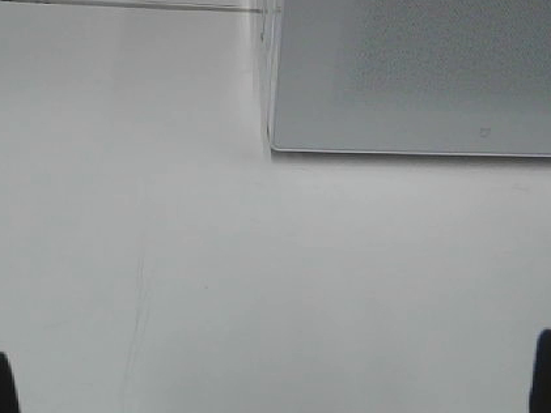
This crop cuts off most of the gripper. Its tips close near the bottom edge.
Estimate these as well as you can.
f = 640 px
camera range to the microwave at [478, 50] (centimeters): 48.2
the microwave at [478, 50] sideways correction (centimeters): right by 15.4
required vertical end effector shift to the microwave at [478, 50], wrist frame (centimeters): up by 2.6
